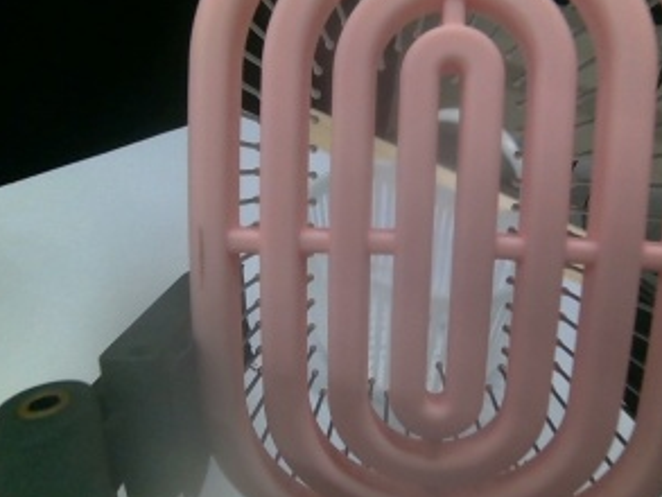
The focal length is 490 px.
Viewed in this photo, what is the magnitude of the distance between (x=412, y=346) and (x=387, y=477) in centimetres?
2.3

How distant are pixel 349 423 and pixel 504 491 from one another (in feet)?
0.085

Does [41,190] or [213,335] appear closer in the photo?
[213,335]

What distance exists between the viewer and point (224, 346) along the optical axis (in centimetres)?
7.4

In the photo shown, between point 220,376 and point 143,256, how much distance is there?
34.6 centimetres

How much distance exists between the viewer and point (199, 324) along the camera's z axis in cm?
7.4

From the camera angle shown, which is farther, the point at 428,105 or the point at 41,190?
the point at 41,190

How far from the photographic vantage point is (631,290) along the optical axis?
0.062 m

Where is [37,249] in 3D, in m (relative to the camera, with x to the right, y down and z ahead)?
(-0.229, 0.001, 0.407)

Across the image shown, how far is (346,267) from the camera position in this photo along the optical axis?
0.068 m

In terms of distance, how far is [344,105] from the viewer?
2.57 inches

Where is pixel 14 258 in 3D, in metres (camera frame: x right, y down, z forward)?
(-0.240, 0.008, 0.397)

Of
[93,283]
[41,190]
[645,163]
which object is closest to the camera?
[645,163]

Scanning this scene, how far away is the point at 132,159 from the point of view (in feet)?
1.718

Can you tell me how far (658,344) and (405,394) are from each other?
0.036 metres

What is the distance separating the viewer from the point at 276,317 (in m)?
0.070

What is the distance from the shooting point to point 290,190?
69 mm

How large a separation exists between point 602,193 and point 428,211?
2.3cm

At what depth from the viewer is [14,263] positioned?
0.394 metres

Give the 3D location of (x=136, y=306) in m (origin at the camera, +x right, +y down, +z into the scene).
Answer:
(-0.133, 0.040, 0.353)

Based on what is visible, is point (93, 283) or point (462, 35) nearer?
point (462, 35)

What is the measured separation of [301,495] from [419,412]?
24mm

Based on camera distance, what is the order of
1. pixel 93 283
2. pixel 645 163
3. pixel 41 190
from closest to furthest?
pixel 645 163
pixel 93 283
pixel 41 190
